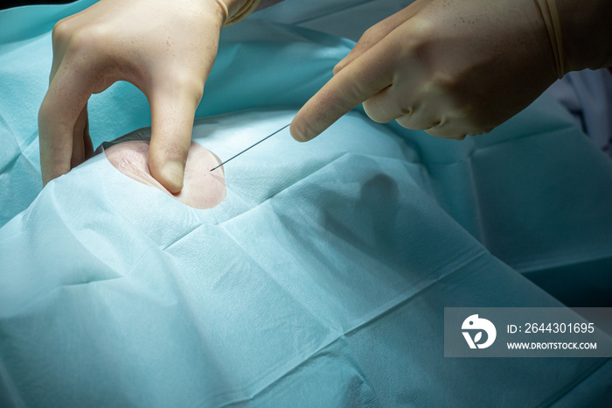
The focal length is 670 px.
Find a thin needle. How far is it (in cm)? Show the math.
Position in the image: (251, 146)
Edges: (211, 171), (290, 123)
Size in the image = √((290 − 211)² + (171 − 123)²) = 92 px
Actual size ≈ 5.8 cm
Distance from the camera = focal length × actual size / size in the image = 670 × 5.8 / 92 = 42.2 cm
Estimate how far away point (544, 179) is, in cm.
51.5
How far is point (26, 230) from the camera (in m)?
0.352
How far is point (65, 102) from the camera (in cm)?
43.2
